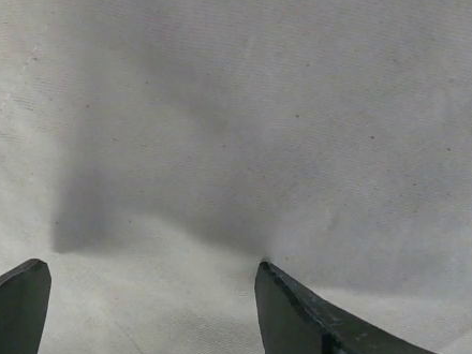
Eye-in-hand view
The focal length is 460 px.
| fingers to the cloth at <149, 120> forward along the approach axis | 0.019 m. |
